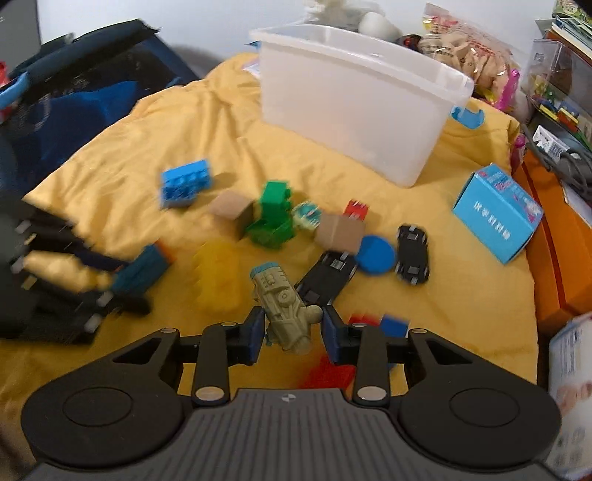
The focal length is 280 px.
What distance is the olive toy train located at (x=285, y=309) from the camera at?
14.1 centimetres
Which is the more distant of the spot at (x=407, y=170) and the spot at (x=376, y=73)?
the spot at (x=407, y=170)
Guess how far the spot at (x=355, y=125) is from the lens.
28.6 centimetres
